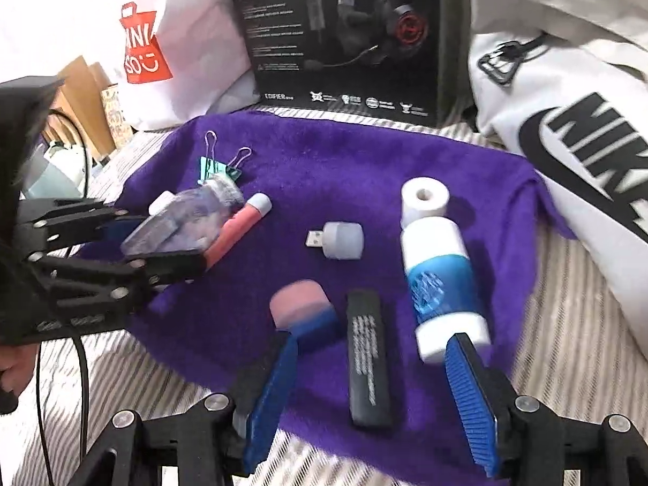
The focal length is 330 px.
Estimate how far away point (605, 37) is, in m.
0.134
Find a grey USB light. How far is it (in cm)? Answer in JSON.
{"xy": [339, 239], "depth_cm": 19.9}
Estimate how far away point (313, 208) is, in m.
0.242
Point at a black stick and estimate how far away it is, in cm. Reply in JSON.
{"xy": [368, 362], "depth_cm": 16.4}
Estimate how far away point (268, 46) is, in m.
0.275
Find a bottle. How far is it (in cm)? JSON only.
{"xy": [178, 228], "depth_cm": 17.1}
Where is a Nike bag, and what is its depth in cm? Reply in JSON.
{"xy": [633, 148], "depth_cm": 12.6}
